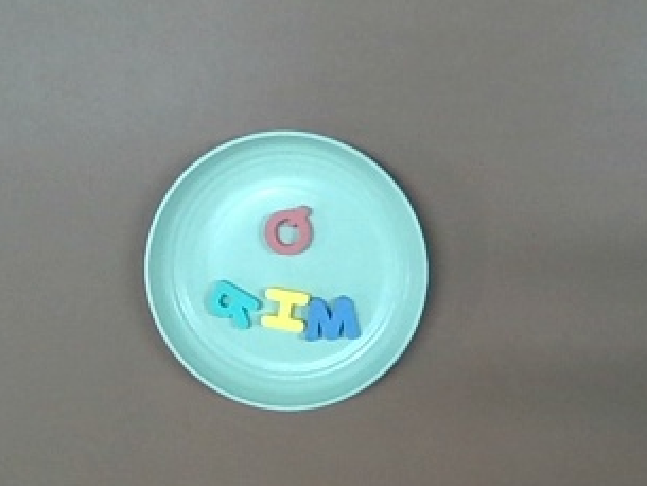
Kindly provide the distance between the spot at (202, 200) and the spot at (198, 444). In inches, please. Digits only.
7.4
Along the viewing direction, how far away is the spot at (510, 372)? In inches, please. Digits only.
23.8
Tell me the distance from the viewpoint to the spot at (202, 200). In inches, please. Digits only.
23.3
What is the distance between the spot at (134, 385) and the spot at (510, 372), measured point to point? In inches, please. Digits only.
11.1
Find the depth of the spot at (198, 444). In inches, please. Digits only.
24.6
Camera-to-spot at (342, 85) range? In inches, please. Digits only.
23.1
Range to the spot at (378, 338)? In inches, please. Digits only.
23.4
